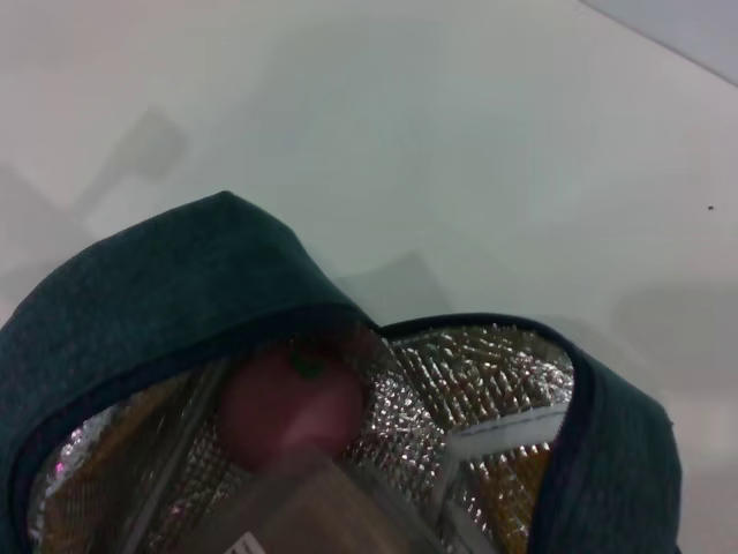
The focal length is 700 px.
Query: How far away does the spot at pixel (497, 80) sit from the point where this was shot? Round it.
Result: ~42 centimeters
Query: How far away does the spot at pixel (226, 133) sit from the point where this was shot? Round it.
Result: ~45 centimeters
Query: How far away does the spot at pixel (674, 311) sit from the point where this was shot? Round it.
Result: ~35 centimeters
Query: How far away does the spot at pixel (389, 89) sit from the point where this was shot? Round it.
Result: ~44 centimeters
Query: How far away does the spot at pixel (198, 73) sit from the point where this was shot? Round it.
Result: ~48 centimeters
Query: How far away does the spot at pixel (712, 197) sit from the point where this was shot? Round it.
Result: ~36 centimeters
